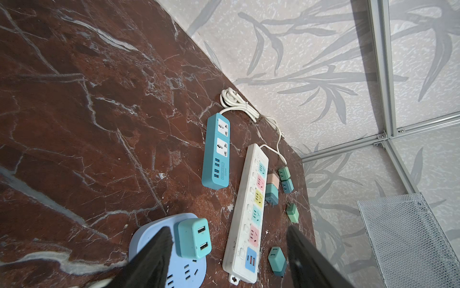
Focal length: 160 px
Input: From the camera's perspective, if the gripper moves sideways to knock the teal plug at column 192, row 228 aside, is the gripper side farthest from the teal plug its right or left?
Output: right
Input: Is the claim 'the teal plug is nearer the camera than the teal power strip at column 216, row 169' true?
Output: yes
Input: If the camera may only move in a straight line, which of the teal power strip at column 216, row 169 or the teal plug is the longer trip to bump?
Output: the teal power strip
